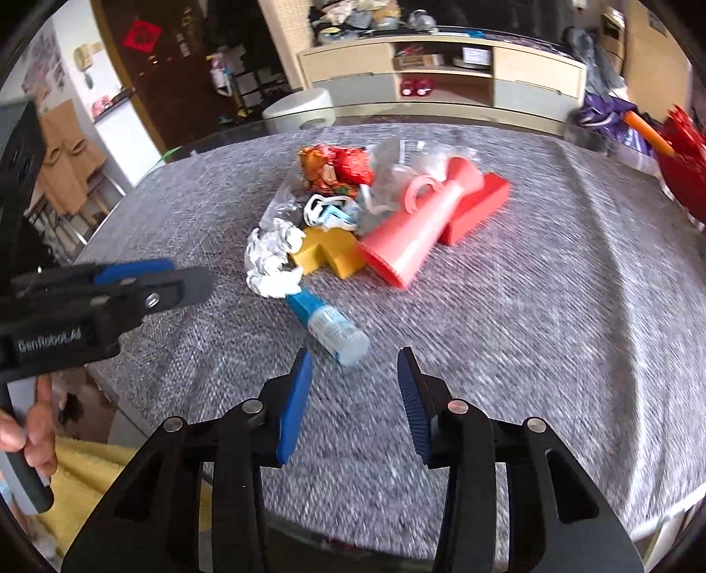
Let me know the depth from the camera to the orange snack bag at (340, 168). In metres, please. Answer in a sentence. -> The orange snack bag at (340, 168) sits about 0.180 m away.
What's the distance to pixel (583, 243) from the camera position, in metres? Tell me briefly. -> 0.152 m, roughly.
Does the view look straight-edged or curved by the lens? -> The view looks curved, with the table and cabinet edges bowed as in a wide-angle shot.
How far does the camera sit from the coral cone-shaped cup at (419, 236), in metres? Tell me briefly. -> 0.143 m from the camera.
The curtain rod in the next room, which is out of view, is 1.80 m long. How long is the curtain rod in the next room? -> The curtain rod in the next room is 1.80 m long.
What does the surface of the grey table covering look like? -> Mottled, woven-looking grey fabric
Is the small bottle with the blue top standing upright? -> No, it's lying down.
